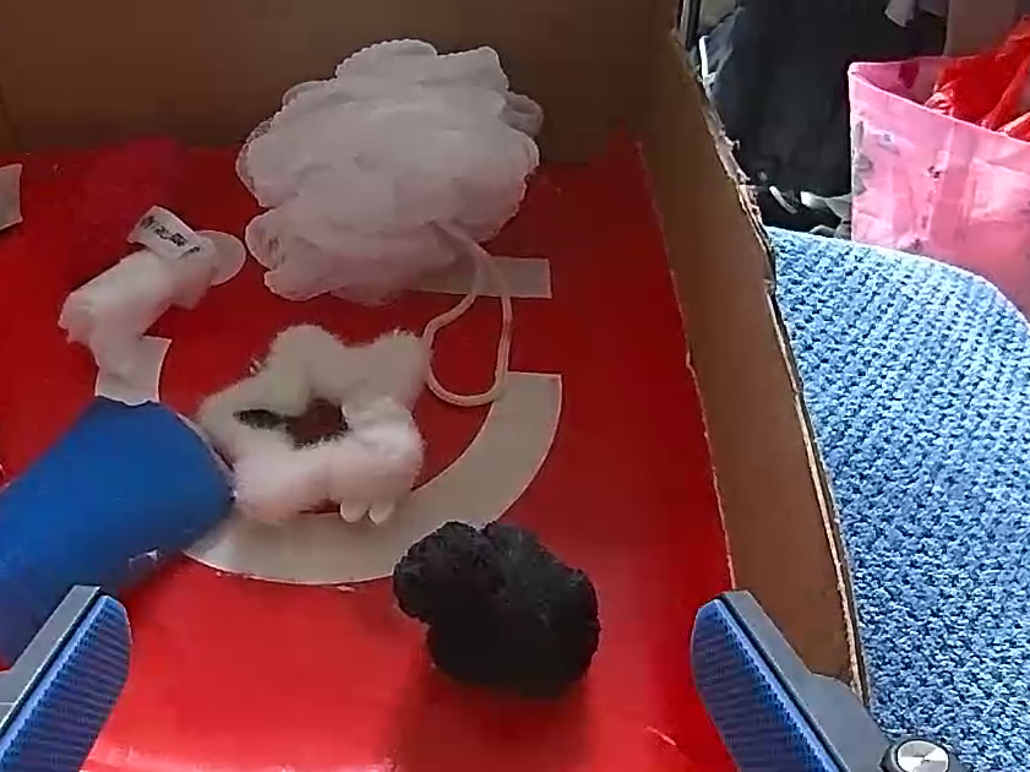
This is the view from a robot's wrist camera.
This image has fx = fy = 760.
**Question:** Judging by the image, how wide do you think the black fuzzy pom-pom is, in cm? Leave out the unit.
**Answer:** 4.5

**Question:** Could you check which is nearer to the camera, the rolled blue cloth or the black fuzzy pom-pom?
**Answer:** black fuzzy pom-pom

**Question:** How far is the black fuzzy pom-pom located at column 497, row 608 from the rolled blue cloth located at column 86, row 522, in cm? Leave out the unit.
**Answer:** 9.7

